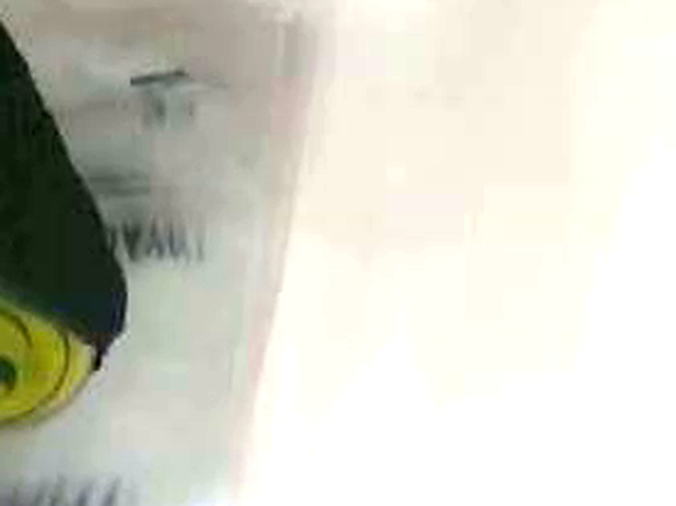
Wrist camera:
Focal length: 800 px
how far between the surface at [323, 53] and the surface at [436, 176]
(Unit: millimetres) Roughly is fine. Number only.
104
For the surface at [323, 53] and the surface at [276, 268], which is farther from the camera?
surface at [323, 53]
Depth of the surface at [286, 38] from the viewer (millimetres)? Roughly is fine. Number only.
496
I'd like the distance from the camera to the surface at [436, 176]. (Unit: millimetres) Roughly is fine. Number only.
520
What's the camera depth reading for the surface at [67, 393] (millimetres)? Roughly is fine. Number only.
476
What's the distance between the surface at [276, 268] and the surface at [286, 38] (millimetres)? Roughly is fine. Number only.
110
